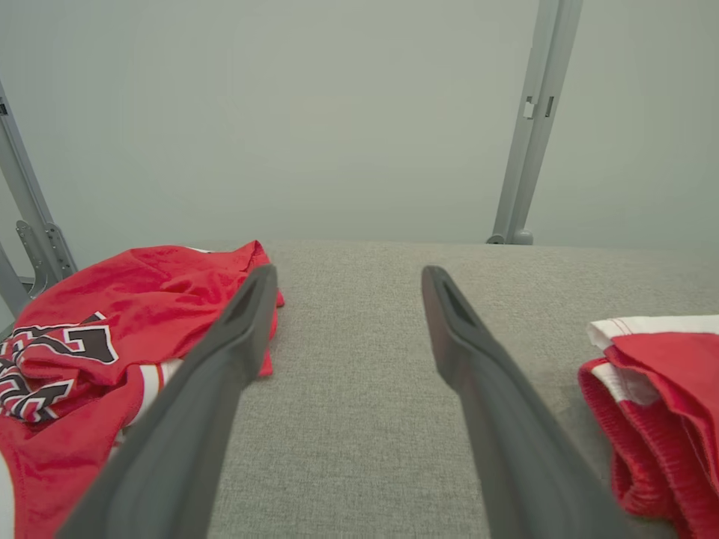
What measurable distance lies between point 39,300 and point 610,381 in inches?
16.12

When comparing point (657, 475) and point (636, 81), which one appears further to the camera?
point (636, 81)

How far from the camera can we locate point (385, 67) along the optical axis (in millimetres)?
599

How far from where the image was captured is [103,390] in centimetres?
22.4

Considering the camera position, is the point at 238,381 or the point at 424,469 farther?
the point at 424,469

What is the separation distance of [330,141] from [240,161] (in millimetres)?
182

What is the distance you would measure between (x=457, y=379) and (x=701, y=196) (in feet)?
2.963

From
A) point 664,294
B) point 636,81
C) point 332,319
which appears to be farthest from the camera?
point 636,81

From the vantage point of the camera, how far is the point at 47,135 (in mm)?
669

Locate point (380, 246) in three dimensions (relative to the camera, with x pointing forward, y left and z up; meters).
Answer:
(0.439, -0.025, 0.028)

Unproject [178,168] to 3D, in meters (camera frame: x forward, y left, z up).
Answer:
(0.700, 0.360, 0.203)

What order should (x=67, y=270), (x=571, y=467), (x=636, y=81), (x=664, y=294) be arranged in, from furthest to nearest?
(x=67, y=270)
(x=636, y=81)
(x=664, y=294)
(x=571, y=467)

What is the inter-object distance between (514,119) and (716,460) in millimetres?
608

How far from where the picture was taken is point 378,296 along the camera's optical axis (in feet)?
1.129

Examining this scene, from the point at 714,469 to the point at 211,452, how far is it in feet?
0.651

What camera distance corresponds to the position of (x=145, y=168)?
0.702 meters

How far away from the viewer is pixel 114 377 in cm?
22.1

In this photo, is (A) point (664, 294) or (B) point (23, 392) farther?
(A) point (664, 294)

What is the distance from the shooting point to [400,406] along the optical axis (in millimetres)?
243

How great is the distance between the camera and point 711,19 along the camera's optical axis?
0.558m

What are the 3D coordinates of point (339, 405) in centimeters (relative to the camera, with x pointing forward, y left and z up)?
(24.3, 1.3, -9.0)

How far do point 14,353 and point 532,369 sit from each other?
0.358 meters

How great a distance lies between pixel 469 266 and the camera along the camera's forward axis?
0.400 metres
